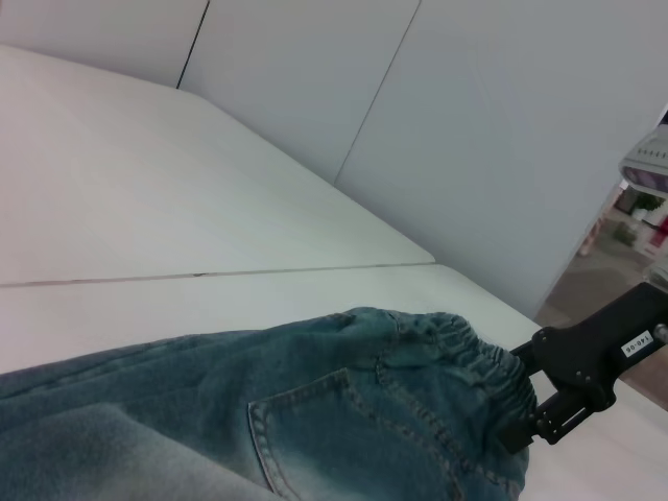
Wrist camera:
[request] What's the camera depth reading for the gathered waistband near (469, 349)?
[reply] roughly 489 millimeters
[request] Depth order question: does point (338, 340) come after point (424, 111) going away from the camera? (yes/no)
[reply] no
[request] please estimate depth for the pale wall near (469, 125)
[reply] roughly 927 millimeters
